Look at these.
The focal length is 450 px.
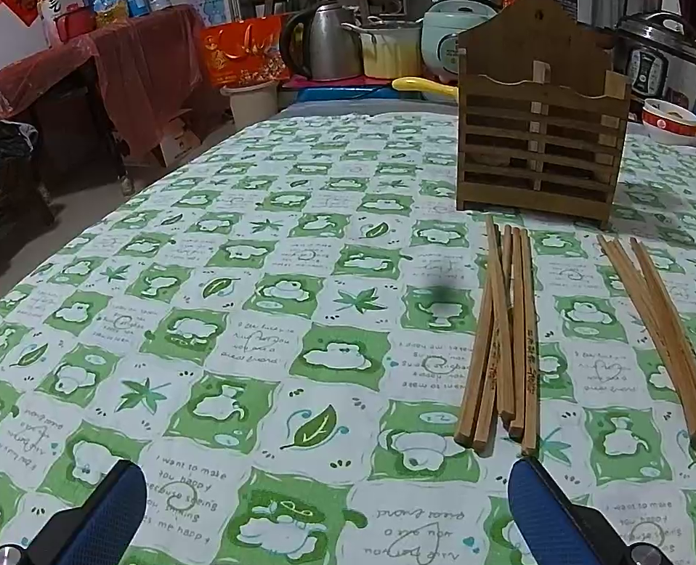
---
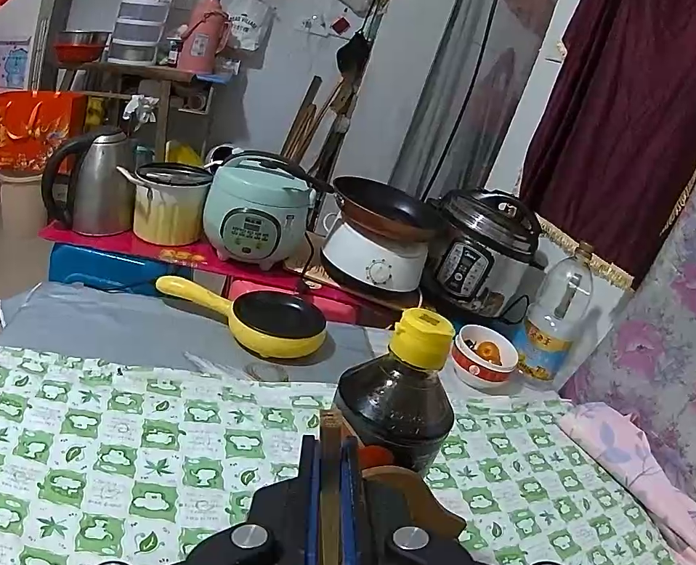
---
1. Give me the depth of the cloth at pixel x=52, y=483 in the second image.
about 12.7 inches
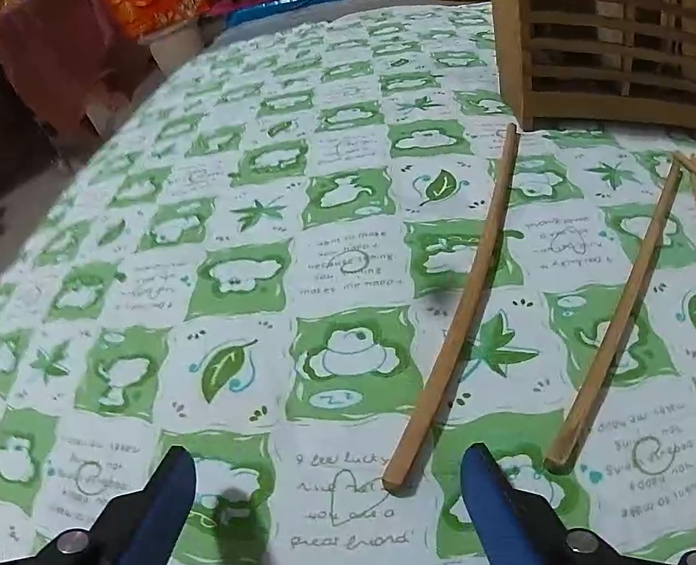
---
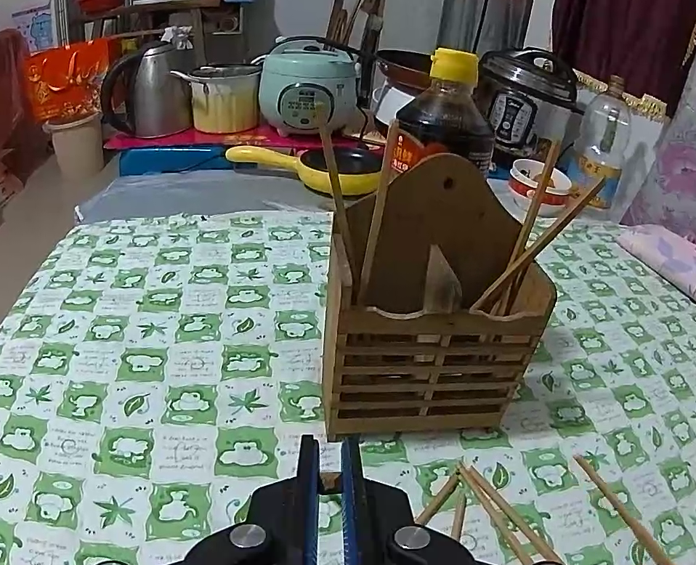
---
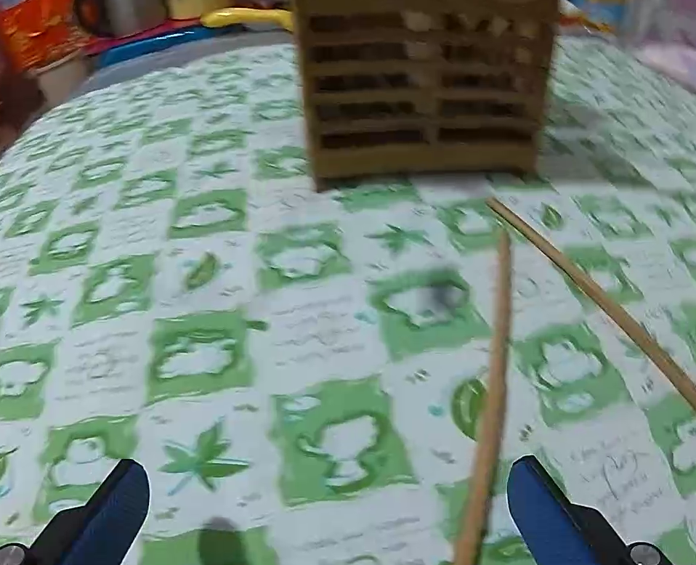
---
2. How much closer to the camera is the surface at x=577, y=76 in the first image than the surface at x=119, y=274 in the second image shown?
18.9 inches
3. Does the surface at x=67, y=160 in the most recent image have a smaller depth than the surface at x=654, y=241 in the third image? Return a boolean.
false
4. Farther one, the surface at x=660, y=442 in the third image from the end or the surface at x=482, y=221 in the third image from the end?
the surface at x=482, y=221 in the third image from the end
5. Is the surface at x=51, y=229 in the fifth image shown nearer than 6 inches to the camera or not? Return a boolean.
false
